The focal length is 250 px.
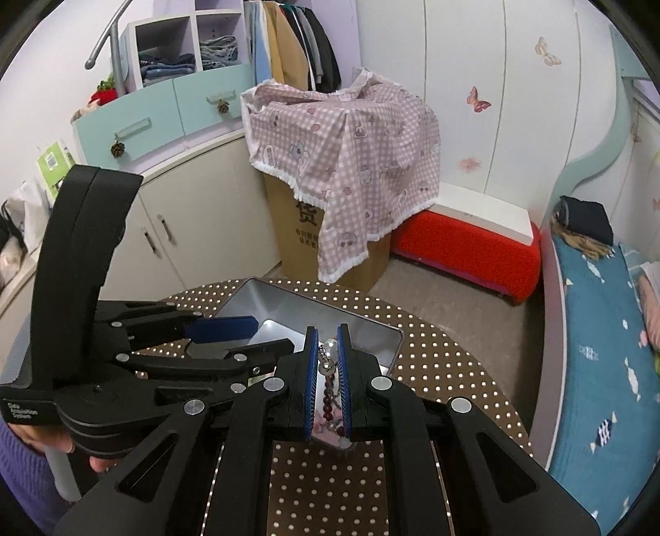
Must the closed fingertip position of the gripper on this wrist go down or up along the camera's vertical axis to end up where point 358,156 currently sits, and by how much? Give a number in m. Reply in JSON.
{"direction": "up", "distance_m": 0.386}

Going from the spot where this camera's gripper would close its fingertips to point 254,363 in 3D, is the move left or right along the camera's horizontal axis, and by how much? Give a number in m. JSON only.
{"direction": "left", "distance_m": 0.041}

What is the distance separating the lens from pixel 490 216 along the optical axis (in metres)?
0.974

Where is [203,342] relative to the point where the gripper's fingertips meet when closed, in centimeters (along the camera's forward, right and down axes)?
(3.2, -8.6, 1.1)

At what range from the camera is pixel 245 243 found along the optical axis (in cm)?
108.4

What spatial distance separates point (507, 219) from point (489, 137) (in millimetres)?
435

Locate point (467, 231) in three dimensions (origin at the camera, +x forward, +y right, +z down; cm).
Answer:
(100.2, 63.9, -19.1)

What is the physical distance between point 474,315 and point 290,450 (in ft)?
3.838

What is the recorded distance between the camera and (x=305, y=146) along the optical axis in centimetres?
73.0

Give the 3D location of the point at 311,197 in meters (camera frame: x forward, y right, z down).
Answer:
(0.777, -0.044, -0.242)

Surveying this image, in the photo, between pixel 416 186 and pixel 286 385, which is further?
pixel 416 186

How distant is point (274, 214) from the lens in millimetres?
1105

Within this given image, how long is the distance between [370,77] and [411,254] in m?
0.953

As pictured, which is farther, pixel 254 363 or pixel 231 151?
pixel 231 151

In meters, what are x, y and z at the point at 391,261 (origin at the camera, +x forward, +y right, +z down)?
(1.387, 0.370, -0.073)

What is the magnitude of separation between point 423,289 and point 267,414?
1265 mm

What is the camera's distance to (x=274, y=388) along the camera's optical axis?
7.6 centimetres

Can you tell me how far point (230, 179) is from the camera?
2.888 ft

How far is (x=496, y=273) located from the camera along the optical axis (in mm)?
1023

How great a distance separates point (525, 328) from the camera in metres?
0.959

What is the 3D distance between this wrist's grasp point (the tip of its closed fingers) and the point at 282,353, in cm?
4.8

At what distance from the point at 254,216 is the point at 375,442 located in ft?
3.402

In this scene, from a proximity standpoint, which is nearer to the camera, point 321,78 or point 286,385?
point 286,385

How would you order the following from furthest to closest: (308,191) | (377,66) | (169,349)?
(377,66), (308,191), (169,349)

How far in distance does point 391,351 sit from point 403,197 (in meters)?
0.957

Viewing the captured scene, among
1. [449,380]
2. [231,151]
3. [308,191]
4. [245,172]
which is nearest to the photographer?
[449,380]

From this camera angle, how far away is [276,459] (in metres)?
0.166
